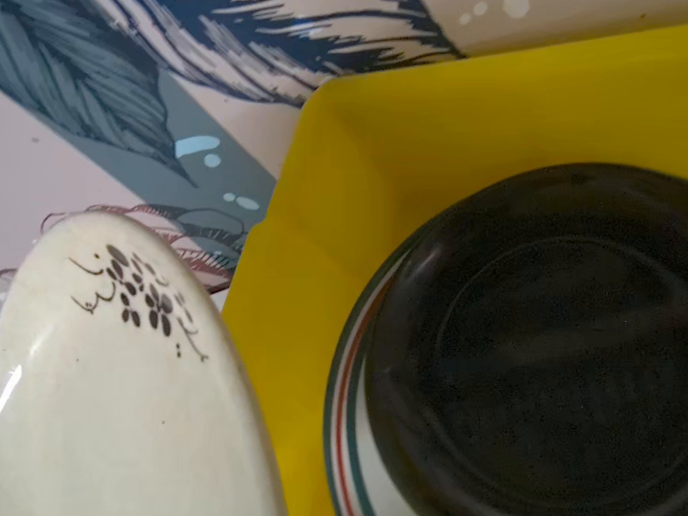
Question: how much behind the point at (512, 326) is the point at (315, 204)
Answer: The point at (315, 204) is 0.041 m farther back.

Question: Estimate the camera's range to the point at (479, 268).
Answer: Somewhere near 0.242 m.

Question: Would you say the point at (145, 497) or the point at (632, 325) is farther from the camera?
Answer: the point at (632, 325)

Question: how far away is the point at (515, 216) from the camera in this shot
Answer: Somewhere near 0.237 m.

